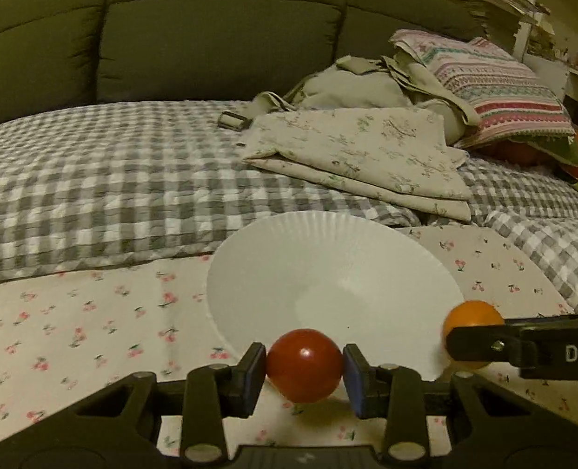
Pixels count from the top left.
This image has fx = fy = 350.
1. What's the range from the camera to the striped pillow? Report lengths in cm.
53.3
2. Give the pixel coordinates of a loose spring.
Can't see any loose spring
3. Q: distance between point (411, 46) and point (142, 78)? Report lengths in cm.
58.3
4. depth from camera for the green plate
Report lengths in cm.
Not visible
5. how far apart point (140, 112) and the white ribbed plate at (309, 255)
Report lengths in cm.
48.9
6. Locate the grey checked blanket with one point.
(76, 189)
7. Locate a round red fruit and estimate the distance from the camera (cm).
(304, 364), 13.9 centimeters
